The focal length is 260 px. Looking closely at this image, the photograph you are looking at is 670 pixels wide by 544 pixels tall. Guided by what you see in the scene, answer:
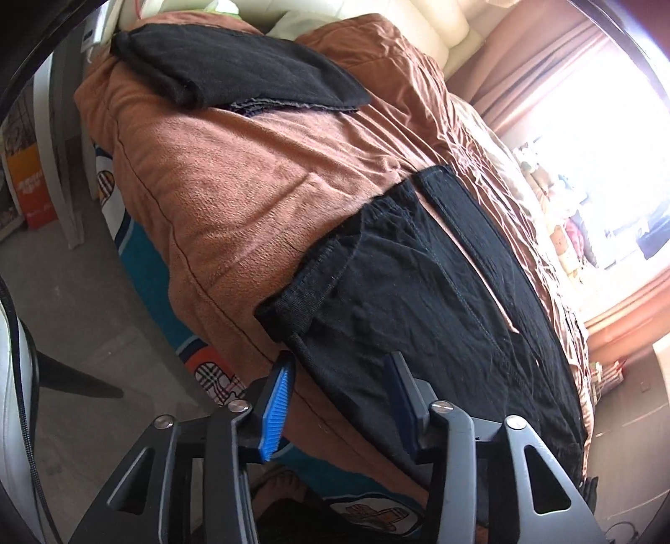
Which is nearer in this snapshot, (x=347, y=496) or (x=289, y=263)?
(x=289, y=263)

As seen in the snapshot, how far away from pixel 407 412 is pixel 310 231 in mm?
114

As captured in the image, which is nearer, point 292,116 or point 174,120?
point 174,120

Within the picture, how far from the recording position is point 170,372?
24.51 inches

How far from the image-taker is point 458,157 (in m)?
0.537

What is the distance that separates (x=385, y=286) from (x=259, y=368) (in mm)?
92

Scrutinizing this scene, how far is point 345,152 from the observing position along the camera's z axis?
24.4cm

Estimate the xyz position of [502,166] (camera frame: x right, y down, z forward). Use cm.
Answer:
(69.6, -52.0, 82.0)

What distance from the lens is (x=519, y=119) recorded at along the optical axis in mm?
994

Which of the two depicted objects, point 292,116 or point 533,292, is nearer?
point 292,116

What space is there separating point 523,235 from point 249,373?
0.863 metres

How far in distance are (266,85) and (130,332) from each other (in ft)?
2.535

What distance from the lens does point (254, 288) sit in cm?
12.5

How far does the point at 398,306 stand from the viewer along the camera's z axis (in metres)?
0.162

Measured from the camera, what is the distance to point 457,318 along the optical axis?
20.2cm

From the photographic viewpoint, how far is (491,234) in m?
0.426

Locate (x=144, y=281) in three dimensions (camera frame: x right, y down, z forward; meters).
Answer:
(-0.196, -0.009, 0.209)

